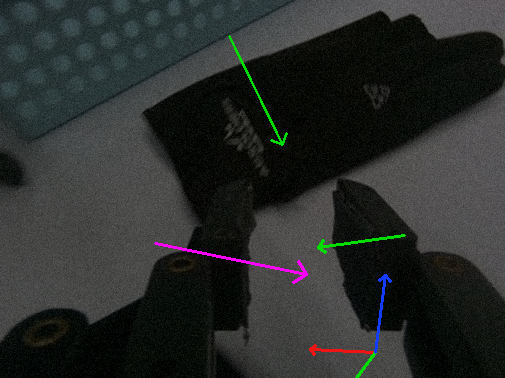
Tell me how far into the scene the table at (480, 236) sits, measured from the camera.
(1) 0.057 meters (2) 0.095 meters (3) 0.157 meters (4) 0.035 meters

3

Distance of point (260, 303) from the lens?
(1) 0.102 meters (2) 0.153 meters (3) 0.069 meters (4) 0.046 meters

2

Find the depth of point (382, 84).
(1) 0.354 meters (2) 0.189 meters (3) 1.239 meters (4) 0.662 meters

2

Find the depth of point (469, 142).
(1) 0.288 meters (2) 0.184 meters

2

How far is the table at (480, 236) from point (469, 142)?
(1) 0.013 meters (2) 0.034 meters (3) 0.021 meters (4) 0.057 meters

4

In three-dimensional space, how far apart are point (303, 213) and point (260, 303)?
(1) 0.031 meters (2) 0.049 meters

2

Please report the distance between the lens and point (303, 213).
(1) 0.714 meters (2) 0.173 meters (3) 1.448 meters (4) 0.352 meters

2

